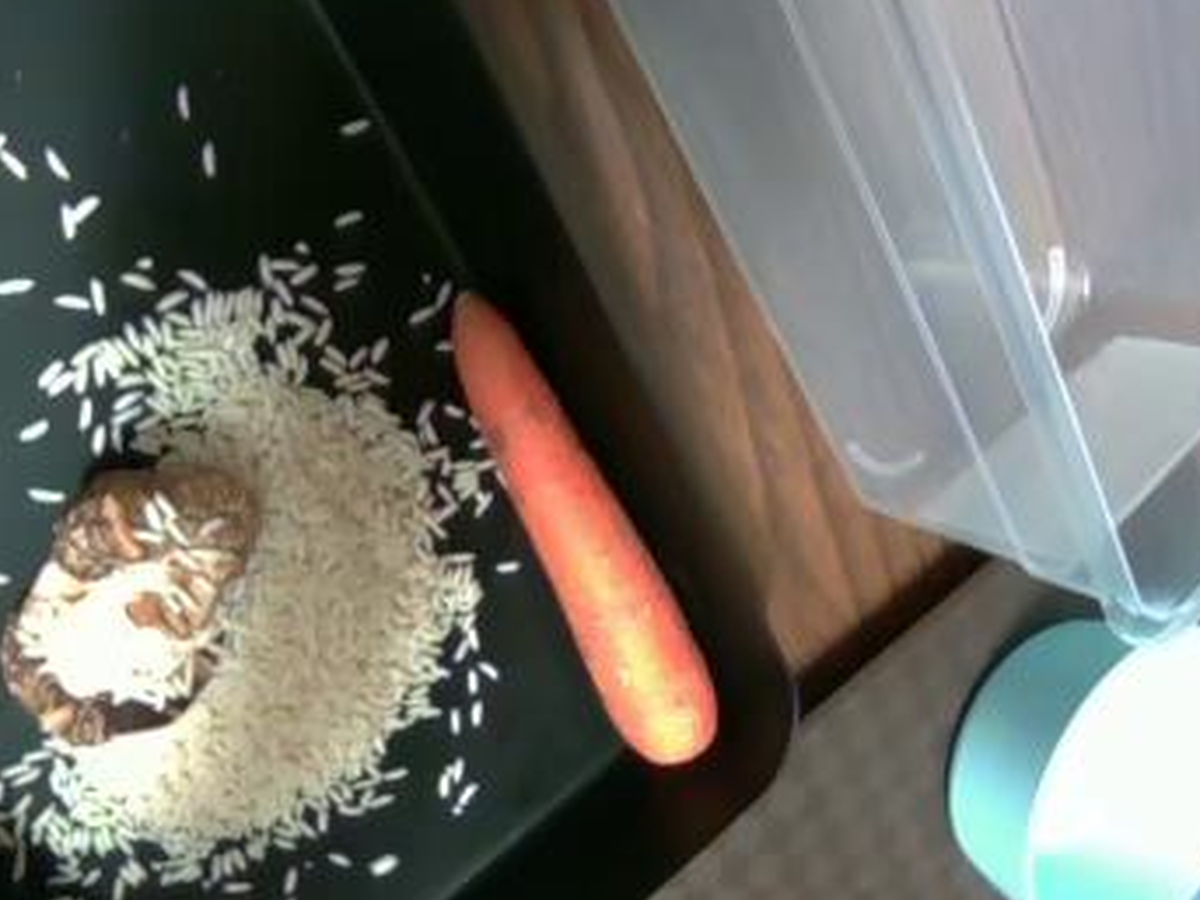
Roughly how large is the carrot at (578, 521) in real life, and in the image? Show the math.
True size ≈ 13.2 cm
Opposite edges: (472, 295), (689, 758)
Size in pixels = √((689 − 472)² + (758 − 295)²) = 511 px
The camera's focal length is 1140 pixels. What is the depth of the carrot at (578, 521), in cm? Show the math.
Depth = focal length × true size / size in pixels = 1140 × 13.2 / 511 = 29.4 cm
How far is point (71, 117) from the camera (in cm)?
22.1
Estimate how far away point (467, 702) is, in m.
0.30
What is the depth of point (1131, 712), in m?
0.40
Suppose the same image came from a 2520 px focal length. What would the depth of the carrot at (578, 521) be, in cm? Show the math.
Depth = focal length × true size / size in pixels = 2520 × 13.2 / 511 = 65.1 cm
